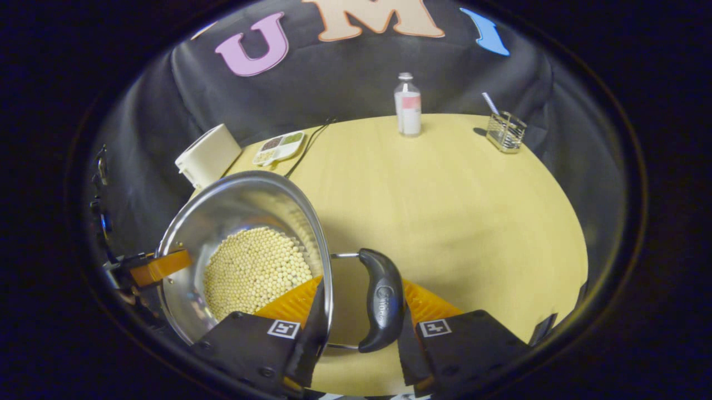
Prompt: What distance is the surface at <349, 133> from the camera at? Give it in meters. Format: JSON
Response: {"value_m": 0.482}

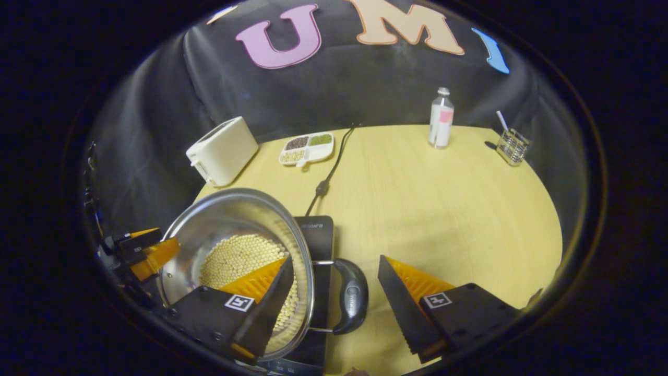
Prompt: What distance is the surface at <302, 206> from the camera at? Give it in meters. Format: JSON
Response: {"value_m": 0.329}

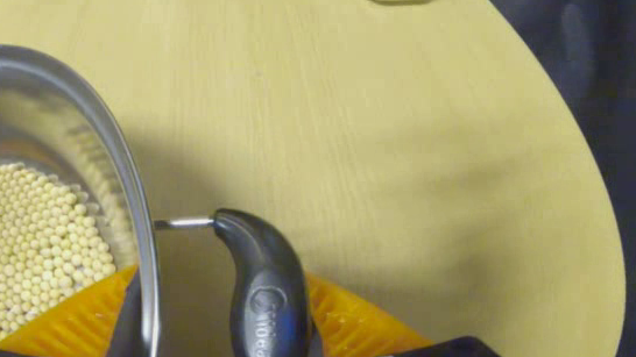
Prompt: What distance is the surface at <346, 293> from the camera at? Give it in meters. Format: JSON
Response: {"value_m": 0.126}

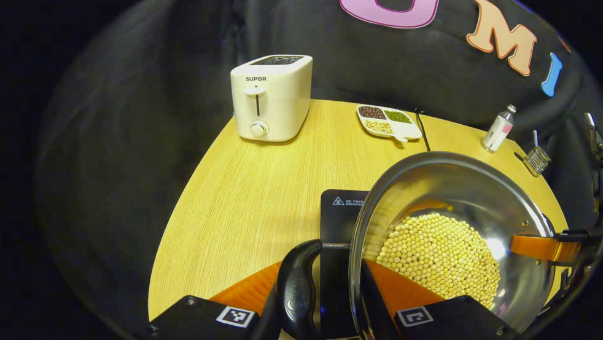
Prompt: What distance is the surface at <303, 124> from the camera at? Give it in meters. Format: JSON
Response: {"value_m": 0.450}

